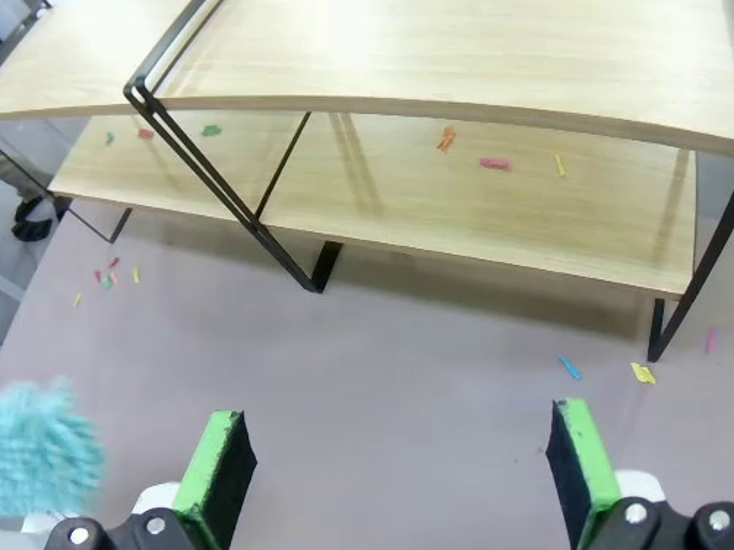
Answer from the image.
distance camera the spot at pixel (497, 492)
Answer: 48.4 centimeters
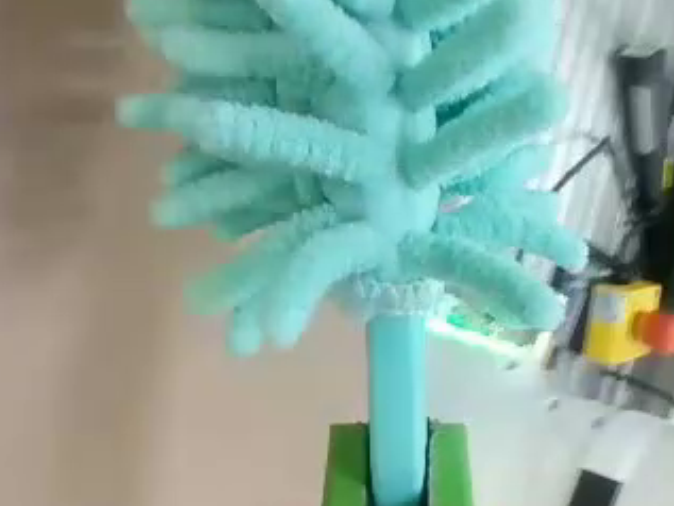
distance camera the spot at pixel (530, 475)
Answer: 40.3 centimeters
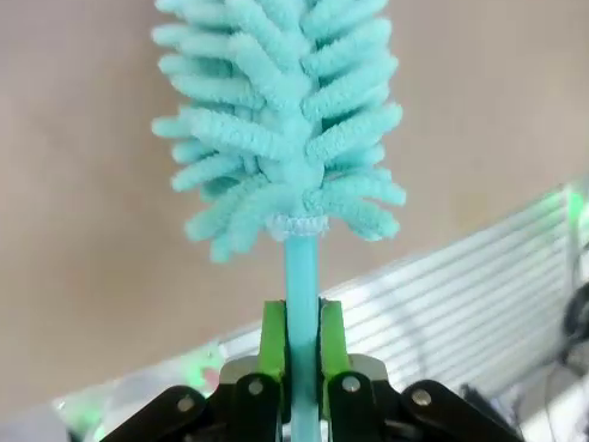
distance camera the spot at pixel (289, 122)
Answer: 10.7 centimeters
